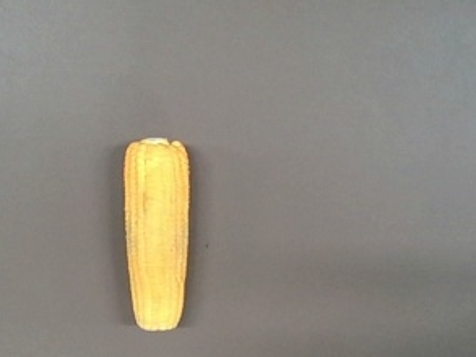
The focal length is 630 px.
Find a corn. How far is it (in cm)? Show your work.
Pixel: (155, 163)
Edge pixels: (156, 138), (156, 330)
Apparent span = 330 - 138 = 192 px
Real span ≈ 15.4 cm
Distance from the camera = focal length * real span / apparent span = 630 * 15.4 / 192 = 50.5 cm
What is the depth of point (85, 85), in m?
0.51
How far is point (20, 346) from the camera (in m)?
0.55
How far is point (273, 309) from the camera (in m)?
0.55
